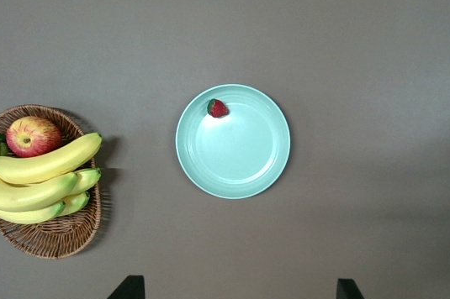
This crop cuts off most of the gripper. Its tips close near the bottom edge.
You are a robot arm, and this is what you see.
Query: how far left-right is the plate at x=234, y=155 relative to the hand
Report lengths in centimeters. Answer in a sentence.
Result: The lateral move that lines the hand up with the plate at x=234, y=155 is 3.9 centimeters to the left.
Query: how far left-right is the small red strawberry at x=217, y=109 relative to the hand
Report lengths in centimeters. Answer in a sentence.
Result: The lateral move that lines the hand up with the small red strawberry at x=217, y=109 is 6.5 centimeters to the left.
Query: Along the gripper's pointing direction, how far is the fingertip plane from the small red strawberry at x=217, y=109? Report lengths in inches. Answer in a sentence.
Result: In the gripper's forward direction, the gap from the tips to the small red strawberry at x=217, y=109 measures 15.7 inches.
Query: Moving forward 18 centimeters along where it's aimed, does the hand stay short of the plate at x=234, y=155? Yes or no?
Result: yes
